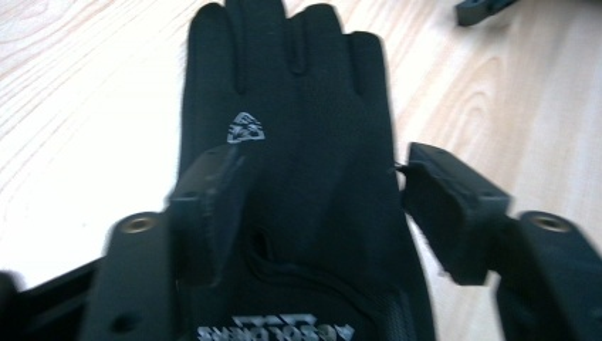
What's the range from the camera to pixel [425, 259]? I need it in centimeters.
14.5cm
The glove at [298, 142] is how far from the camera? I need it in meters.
0.151m
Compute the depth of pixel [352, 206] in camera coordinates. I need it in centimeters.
13.4cm
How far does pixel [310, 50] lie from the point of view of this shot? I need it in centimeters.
17.7cm
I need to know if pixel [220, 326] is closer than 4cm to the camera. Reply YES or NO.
NO
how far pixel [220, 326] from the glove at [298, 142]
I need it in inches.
3.4in
